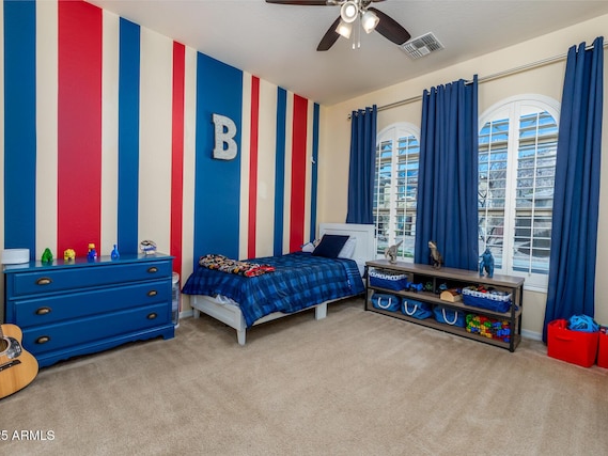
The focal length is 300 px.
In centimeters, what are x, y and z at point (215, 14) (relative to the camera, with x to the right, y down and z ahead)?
(-79, -194, 276)

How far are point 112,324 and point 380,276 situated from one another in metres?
2.68

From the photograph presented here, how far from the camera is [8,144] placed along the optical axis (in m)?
2.47

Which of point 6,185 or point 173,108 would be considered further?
point 173,108

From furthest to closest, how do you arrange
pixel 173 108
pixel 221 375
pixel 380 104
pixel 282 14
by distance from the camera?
pixel 380 104 → pixel 173 108 → pixel 282 14 → pixel 221 375

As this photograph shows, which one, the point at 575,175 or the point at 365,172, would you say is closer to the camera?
the point at 575,175

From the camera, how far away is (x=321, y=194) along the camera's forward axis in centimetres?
500

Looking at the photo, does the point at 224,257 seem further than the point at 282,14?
Yes

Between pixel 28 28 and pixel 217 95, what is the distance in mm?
1628

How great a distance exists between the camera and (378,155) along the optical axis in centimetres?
421

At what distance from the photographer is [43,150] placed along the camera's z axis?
2.61 m

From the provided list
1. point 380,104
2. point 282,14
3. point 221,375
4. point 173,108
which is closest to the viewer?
point 221,375

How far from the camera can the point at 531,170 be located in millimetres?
2852

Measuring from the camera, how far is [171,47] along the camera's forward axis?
10.6 feet

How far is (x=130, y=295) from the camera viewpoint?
8.56 ft

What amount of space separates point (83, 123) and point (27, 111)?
0.36 m

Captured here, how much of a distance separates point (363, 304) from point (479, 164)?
220 cm

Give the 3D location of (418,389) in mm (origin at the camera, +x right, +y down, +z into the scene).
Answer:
(780, 1092, 1986)

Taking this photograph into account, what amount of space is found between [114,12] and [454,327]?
4.46 meters

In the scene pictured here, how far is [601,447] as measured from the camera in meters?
1.44

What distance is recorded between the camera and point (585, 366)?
88.3 inches

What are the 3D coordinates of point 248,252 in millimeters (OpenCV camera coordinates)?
(-731, 328, 4058)

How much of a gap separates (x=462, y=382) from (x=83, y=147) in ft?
12.0
